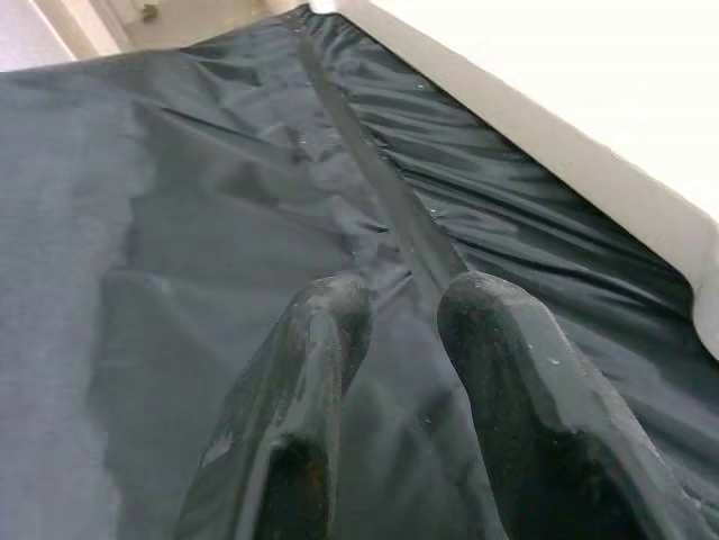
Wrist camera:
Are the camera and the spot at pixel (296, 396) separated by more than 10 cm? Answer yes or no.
no

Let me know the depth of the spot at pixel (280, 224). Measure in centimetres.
approximately 16.6 cm

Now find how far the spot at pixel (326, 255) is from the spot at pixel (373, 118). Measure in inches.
approximately 3.4 in

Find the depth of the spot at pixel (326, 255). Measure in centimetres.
approximately 15.4 cm

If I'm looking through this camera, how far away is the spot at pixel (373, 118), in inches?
approximately 8.2 in

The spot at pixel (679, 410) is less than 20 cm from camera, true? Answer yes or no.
yes

